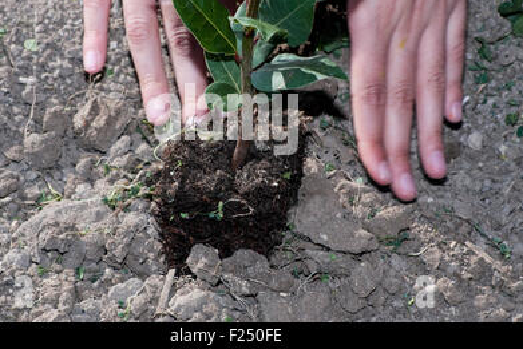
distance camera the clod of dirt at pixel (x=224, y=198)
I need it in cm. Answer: 50.7
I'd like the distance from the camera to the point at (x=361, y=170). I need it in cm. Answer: 59.0
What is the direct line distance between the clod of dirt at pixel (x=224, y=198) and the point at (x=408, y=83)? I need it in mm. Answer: 158
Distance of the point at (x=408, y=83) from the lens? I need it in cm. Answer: 60.7
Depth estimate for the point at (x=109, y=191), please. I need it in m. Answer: 0.557
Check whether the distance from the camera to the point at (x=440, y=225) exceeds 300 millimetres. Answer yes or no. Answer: Yes.
